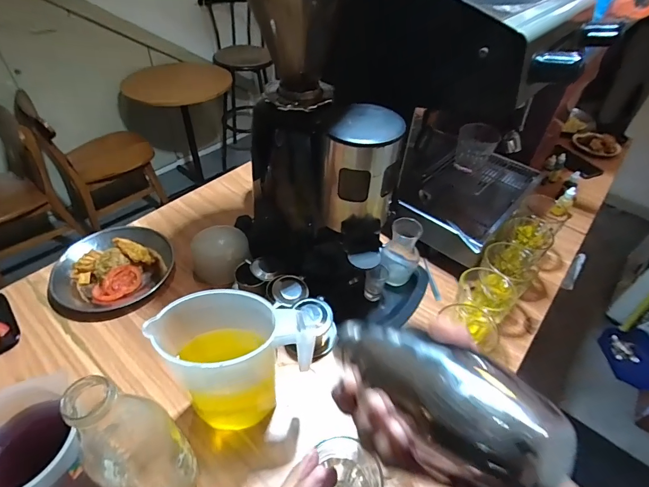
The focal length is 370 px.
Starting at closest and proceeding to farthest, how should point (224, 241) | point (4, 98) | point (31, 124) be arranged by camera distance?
point (224, 241) → point (31, 124) → point (4, 98)

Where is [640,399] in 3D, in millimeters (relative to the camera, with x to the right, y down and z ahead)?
(1437, 711, 1688)

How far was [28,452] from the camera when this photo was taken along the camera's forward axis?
427mm

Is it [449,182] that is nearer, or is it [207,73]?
[449,182]

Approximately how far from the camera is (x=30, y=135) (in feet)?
5.43

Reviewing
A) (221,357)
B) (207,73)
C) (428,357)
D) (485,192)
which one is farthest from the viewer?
(207,73)

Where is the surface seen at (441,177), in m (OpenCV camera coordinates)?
(0.257, -0.145, 0.815)

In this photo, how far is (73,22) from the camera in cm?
194.2

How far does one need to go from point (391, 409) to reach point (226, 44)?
271.2cm

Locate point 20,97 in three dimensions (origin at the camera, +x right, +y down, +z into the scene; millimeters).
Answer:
(-1474, -709, 1800)

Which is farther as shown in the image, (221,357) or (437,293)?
(437,293)

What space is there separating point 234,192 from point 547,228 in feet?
2.36

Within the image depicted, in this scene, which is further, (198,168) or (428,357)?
(198,168)

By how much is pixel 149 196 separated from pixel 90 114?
59.0cm

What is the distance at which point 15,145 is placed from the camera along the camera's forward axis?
1.96 m

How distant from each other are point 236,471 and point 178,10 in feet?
8.51

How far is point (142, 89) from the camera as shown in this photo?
89.03 inches

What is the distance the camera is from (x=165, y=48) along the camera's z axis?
2.30 meters

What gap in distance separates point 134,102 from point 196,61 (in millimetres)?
483

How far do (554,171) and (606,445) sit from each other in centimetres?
135.6

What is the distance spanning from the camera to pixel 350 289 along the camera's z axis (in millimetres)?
773

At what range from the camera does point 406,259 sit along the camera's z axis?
28.28 inches

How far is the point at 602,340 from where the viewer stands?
184.8 cm
